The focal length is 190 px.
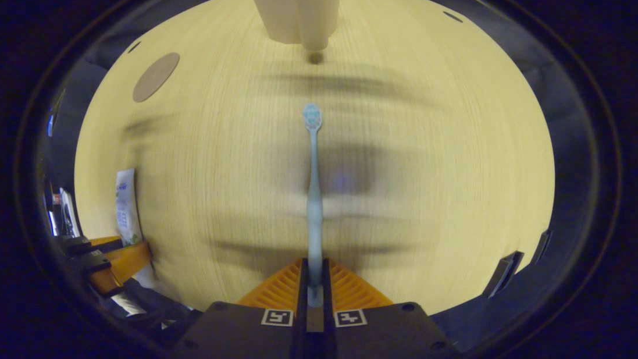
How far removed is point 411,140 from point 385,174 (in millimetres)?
38

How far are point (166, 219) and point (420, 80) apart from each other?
277mm

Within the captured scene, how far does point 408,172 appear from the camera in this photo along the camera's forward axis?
12.9 cm

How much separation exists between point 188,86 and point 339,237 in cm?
20.9

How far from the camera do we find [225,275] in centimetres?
12.7

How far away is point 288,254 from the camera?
128 millimetres

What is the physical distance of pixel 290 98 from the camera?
12.9cm

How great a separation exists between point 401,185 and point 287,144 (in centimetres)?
8.9

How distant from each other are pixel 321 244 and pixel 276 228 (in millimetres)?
35

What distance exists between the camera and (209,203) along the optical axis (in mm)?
127

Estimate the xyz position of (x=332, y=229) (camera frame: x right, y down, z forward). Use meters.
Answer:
(0.010, 0.040, 0.128)

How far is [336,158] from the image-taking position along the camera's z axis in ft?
0.423

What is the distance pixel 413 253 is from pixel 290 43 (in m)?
0.240

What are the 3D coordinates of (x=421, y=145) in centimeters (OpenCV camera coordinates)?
(8.1, -3.0, 12.9)

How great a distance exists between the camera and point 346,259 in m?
0.128

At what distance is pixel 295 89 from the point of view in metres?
0.130

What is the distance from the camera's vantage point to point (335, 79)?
0.130 m

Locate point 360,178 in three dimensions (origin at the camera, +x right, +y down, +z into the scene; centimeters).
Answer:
(2.9, -0.1, 12.9)
